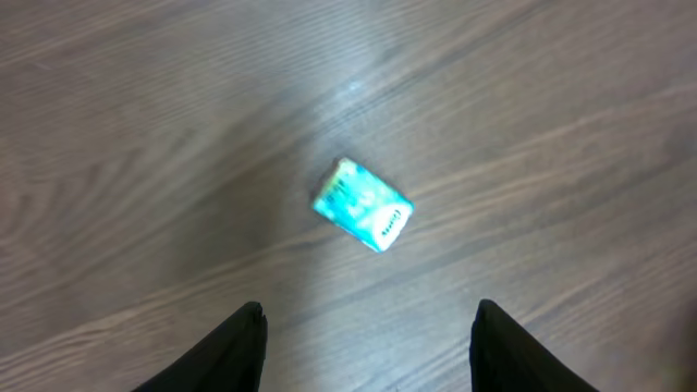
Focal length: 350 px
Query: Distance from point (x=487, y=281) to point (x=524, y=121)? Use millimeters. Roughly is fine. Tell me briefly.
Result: About 158 mm apart.
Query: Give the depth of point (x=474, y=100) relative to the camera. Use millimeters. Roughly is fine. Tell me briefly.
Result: 314 mm or so.
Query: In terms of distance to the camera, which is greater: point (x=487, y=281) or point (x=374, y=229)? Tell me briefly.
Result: It would be point (x=487, y=281).
